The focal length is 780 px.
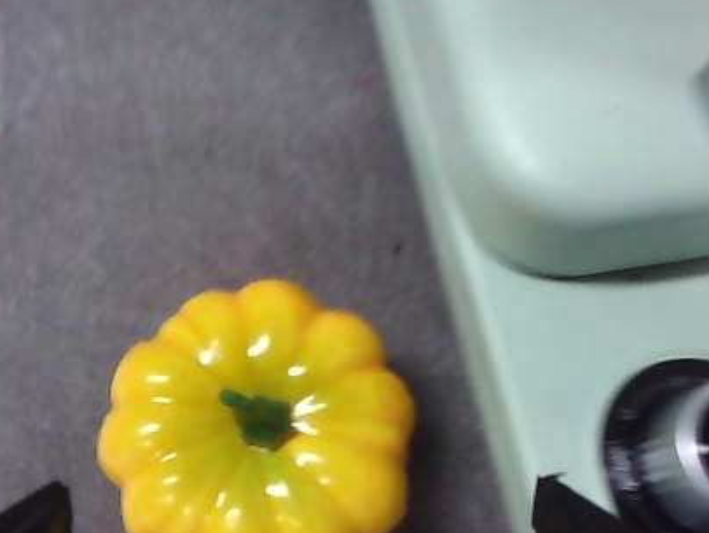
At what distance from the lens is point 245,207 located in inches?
10.62

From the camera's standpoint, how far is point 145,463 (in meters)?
0.183

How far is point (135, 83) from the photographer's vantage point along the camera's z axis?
28.6 cm

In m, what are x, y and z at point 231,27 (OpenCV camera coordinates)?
(-0.046, -0.090, 0.300)

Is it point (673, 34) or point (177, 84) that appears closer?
point (673, 34)

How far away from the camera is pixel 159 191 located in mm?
269

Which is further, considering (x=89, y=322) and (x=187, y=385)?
(x=89, y=322)

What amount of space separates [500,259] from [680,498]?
6.9cm

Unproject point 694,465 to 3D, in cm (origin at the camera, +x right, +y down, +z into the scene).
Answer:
(7.1, 4.2, 16.8)

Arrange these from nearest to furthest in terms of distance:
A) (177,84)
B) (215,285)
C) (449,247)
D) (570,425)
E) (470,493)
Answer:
1. (570,425)
2. (449,247)
3. (470,493)
4. (215,285)
5. (177,84)

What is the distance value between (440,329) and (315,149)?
0.259ft

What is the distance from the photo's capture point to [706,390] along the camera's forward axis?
0.174 meters

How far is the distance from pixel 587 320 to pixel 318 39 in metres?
0.158

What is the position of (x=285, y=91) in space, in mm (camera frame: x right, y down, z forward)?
(-25, -64, 291)

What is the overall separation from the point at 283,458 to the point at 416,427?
0.222 ft

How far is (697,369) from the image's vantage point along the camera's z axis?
0.194 meters

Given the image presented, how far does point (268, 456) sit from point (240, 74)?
0.523 ft

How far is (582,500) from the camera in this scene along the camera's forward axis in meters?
0.112

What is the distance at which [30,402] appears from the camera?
0.234 m

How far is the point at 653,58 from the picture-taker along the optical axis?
0.637ft

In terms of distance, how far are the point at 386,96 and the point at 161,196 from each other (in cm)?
9.0

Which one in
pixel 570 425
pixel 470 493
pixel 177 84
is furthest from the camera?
pixel 177 84

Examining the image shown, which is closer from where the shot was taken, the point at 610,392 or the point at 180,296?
the point at 610,392
